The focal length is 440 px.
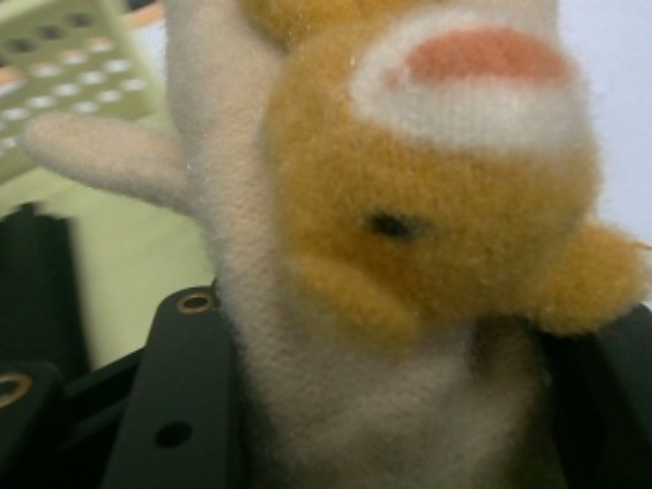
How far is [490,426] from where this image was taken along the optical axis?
68 mm

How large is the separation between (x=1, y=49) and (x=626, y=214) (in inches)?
12.73

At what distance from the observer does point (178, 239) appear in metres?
0.25

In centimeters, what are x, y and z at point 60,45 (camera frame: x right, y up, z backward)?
(-13.1, 9.8, -22.5)

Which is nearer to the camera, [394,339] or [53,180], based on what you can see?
[394,339]

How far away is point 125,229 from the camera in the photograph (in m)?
0.25

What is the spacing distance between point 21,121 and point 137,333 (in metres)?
0.13

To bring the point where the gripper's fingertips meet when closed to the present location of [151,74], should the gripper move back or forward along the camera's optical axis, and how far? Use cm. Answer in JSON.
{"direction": "forward", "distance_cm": 14.4}

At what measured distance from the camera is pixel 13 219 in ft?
0.79

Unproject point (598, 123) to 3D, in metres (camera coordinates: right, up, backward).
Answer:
(0.155, 0.069, -0.242)

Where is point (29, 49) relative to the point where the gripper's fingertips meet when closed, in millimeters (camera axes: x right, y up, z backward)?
(-160, 97, -111)

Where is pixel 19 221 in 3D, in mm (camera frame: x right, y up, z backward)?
(-160, 12, -239)

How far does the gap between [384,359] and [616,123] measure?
252 millimetres

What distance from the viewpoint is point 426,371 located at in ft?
0.21

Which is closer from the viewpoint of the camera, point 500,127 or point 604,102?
point 500,127

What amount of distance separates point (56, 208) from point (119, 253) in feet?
0.17

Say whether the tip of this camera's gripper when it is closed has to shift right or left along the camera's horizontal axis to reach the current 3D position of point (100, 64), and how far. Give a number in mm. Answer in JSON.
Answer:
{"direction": "left", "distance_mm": 135}

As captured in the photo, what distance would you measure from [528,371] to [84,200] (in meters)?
0.26

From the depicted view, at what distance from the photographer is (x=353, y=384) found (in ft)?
0.21

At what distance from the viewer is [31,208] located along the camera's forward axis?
9.77 inches

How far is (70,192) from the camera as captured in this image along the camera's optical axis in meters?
0.26

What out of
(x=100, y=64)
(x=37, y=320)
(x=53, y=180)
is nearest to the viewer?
(x=37, y=320)

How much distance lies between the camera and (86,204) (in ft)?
0.85

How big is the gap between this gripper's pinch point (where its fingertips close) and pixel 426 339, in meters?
0.05

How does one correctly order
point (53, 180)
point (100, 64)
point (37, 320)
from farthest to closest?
point (53, 180)
point (100, 64)
point (37, 320)

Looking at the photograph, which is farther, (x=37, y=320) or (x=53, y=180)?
(x=53, y=180)

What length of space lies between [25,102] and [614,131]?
32.2cm
